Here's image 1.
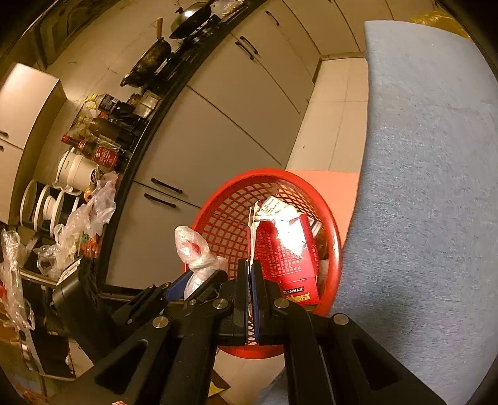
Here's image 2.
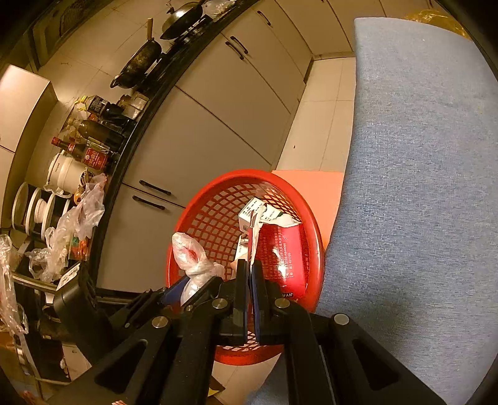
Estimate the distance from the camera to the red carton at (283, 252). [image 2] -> 14.6 centimetres.
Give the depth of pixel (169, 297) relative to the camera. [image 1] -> 18.5 centimetres.
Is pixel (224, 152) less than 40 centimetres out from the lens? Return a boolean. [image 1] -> False
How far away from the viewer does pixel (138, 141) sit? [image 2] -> 52.4 centimetres.
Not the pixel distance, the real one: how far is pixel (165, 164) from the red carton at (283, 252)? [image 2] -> 60.1 centimetres.
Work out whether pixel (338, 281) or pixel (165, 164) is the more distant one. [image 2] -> Pixel (165, 164).
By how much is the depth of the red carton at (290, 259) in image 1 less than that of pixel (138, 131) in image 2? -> 35.9 centimetres.
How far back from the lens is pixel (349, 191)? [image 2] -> 13.3 centimetres.
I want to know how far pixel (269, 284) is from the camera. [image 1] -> 10.0 centimetres.
